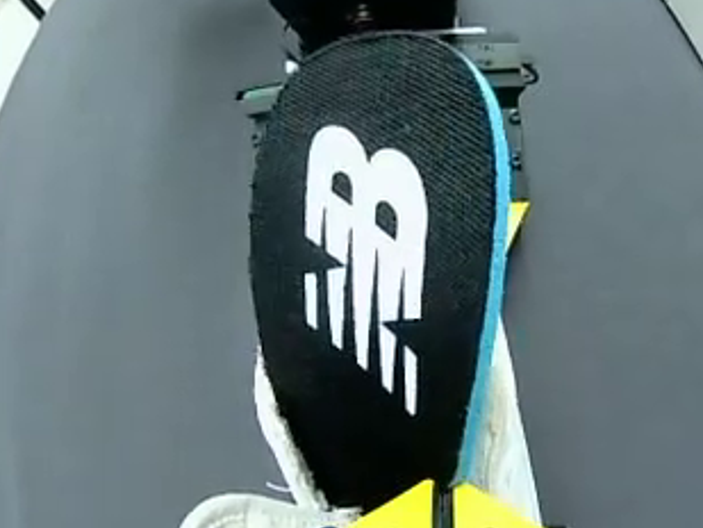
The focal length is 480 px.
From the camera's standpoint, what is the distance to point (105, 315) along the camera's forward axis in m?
0.28

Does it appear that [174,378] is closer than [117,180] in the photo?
Yes

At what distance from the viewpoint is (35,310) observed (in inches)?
12.10

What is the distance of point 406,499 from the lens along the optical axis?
0.321 ft

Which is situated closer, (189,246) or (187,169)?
(189,246)

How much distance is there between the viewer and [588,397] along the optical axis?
0.653 feet

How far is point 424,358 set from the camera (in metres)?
0.11

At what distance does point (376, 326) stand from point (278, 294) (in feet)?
0.10

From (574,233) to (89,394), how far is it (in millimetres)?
306

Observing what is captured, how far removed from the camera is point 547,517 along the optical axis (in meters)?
0.18

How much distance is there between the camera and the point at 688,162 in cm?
22.5

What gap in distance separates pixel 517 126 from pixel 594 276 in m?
0.09

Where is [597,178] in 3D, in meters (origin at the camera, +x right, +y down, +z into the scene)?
(0.133, -0.050, 0.235)

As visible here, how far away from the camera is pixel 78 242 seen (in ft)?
1.03

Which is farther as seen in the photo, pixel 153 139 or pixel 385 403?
pixel 153 139

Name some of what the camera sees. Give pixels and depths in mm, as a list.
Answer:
- insole [378, 283]: 112 mm

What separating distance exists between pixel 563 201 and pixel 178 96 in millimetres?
284

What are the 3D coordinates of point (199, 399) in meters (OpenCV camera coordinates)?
(-0.086, 0.072, 0.248)
